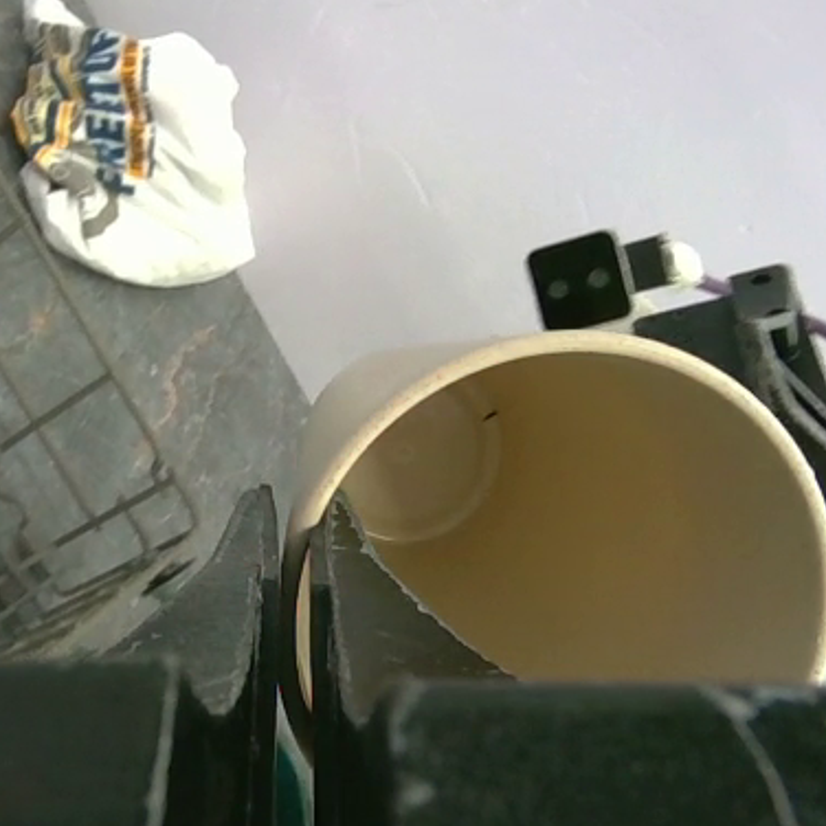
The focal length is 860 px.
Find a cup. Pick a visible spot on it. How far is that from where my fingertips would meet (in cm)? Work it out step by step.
Where the fingertips would meet: pixel (299, 511), depth ≈ 14.9 cm
Cup: pixel (583, 510), depth ≈ 19.4 cm
Ahead = object depth − fingertip depth = 19.4 − 14.9 = 4.5 cm
Right of the fingertips ≈ 6.3 cm
Down from the fingertips ≈ 0.6 cm
Distance = √(ahead² + right² + down²) = √(4.5² + 6.3² + 0.6²) = 7.8 cm
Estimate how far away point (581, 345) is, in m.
0.12
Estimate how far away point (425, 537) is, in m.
0.24
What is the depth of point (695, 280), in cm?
38.4
